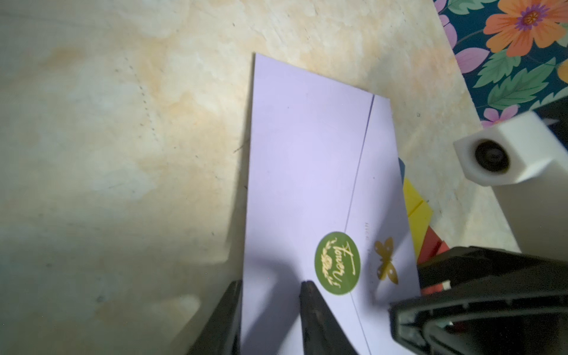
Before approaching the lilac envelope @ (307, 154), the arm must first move 19 millimetres right and 47 millimetres up.
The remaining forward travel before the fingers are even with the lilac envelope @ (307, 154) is 48 millimetres.
